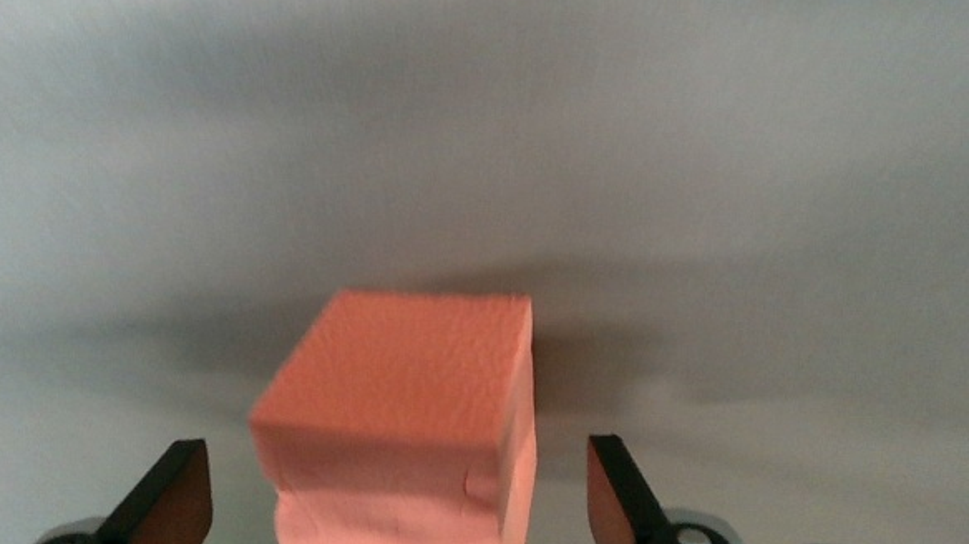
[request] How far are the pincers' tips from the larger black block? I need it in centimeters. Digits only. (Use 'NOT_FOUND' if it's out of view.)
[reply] NOT_FOUND
[request] Find the block and give the pixel. (Use 'NOT_FOUND' if it's out of view.)
[reply] (405, 461)
